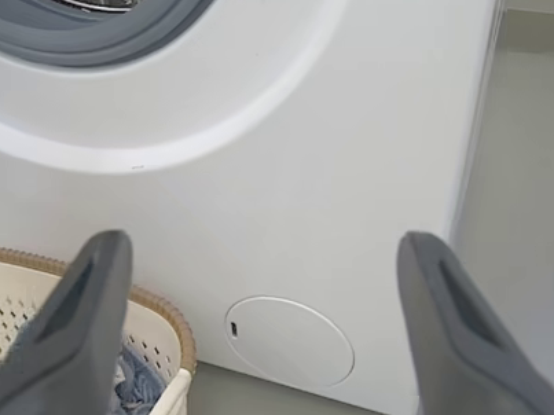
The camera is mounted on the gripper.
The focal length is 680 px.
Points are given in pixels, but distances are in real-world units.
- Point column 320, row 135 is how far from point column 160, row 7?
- about 4.8in
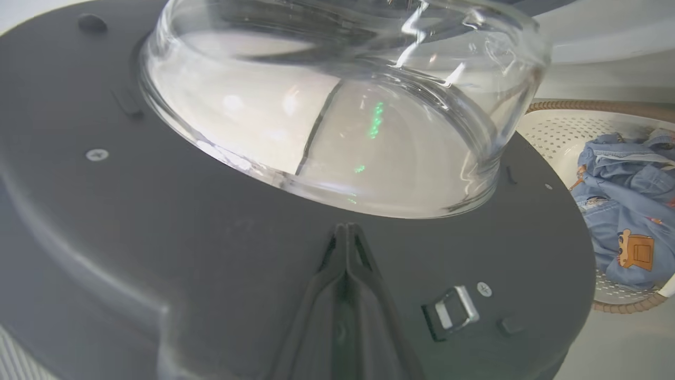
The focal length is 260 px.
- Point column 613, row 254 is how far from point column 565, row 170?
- about 6.5in
